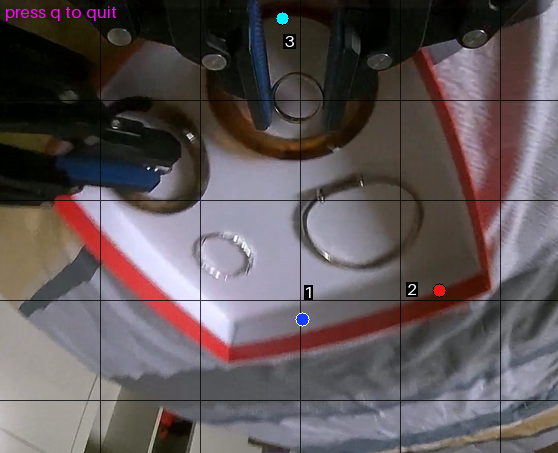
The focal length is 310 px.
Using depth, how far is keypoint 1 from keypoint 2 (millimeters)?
roughly 100 millimeters
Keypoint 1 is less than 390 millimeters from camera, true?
Yes.
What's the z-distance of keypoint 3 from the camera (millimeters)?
Approximately 110 millimeters.
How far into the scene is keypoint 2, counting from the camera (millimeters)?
I'd say 172 millimeters.
